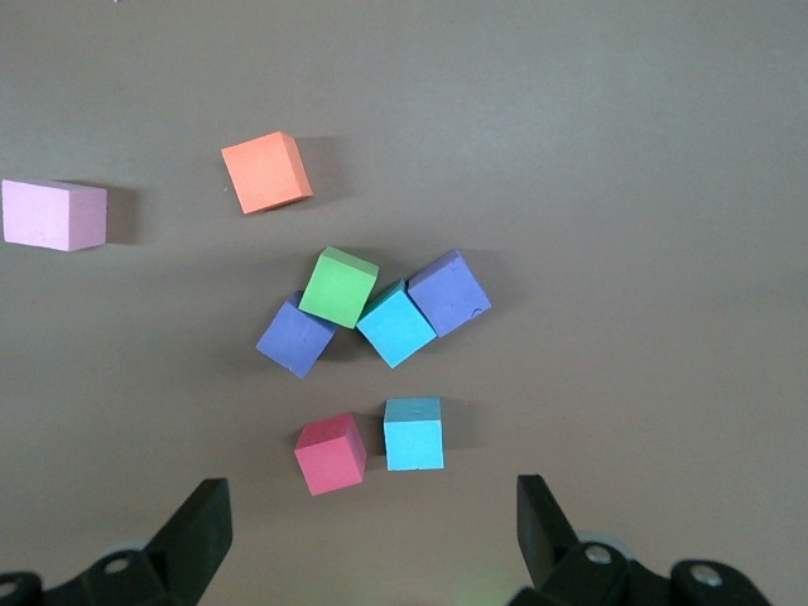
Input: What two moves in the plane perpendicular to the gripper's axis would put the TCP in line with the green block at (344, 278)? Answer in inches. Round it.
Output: 2in to the left, 2in up
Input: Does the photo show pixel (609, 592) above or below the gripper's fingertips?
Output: Below
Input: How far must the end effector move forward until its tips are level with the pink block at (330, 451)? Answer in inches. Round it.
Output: 14in
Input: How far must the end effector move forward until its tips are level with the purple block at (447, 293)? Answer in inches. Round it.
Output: 13in
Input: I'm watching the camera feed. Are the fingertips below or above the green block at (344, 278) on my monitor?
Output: Below
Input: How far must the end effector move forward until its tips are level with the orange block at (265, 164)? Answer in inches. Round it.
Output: 12in
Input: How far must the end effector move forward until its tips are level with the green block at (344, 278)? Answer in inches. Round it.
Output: 13in
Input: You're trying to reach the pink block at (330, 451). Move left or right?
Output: Left
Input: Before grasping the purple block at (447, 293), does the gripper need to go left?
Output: No
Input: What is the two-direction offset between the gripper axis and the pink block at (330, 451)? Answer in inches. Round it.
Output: 3in to the left, 6in down
